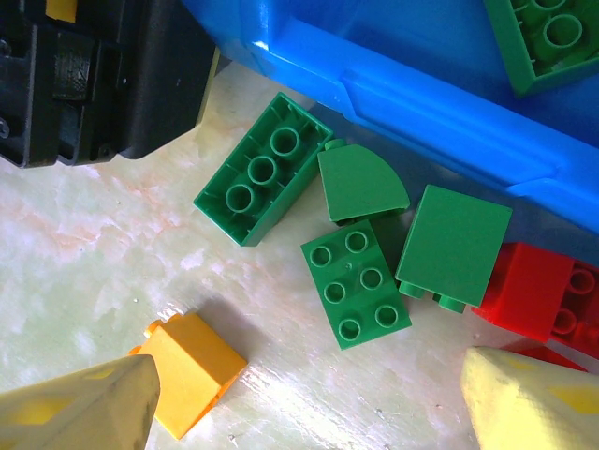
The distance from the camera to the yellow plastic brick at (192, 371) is 15.2 cm.
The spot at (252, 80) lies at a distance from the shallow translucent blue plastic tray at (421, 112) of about 10.3 cm.
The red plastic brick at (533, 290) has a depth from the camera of 12.9 cm.
